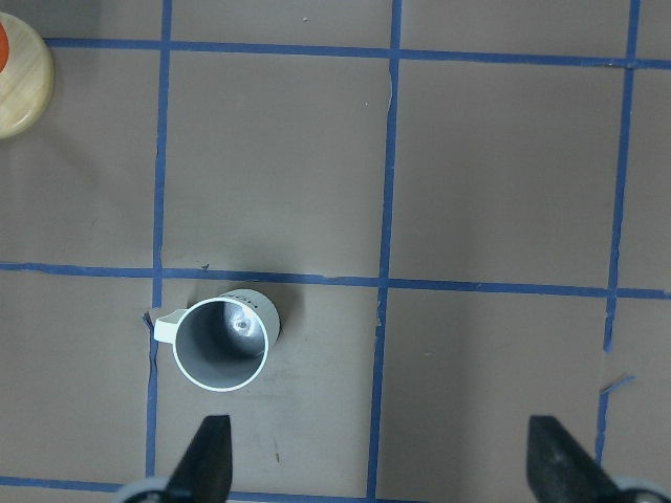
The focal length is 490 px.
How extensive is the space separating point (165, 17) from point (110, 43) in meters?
0.063

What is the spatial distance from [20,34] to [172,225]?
0.787 feet

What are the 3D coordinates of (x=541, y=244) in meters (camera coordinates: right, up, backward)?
(0.213, 0.009, -0.509)

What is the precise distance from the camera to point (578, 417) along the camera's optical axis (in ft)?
1.695

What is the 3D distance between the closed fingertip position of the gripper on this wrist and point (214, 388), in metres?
0.298

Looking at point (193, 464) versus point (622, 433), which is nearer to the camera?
point (193, 464)

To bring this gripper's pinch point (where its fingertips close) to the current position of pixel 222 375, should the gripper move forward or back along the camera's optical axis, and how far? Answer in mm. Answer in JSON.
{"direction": "forward", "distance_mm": 297}

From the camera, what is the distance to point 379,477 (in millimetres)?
523

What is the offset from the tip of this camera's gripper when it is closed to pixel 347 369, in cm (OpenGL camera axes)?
(-0.3, -6.6, -35.8)

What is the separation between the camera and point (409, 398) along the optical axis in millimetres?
519

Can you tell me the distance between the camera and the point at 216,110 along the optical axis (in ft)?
1.667

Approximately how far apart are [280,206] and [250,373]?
0.173 metres

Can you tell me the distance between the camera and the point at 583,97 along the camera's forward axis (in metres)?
0.502

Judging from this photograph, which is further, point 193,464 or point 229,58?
point 229,58

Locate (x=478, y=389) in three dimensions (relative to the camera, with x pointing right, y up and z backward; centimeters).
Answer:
(14.9, -14.5, -51.7)

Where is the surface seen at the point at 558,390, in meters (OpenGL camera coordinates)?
(0.233, -0.145, -0.516)

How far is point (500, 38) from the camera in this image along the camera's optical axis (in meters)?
0.501

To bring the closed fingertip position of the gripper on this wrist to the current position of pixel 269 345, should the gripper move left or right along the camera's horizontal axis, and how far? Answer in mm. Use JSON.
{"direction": "left", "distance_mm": 75}

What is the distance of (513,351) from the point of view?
51.5 cm

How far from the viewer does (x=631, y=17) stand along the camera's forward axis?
0.498 m

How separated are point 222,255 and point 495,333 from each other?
0.985 ft

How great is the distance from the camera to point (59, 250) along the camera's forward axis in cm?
51.7

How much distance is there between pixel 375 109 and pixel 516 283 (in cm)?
23.4

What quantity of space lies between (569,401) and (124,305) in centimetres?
48.5

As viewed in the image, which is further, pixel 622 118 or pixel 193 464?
pixel 622 118
